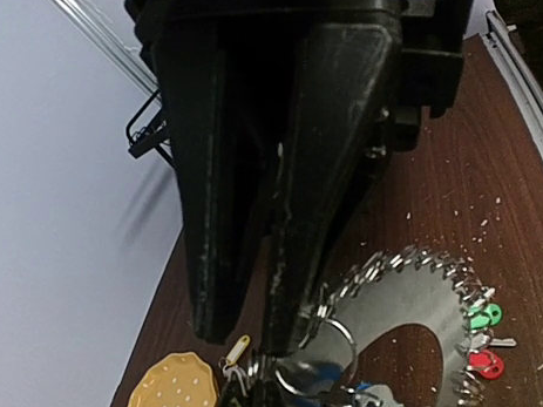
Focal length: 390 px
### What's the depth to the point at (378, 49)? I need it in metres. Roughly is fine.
0.08 metres

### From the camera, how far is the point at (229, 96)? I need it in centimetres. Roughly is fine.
9 centimetres

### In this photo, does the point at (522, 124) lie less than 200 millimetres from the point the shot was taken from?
nope

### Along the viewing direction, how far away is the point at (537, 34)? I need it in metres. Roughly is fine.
0.42 metres

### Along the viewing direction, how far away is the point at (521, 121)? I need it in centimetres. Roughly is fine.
44 centimetres

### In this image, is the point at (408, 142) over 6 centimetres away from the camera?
yep

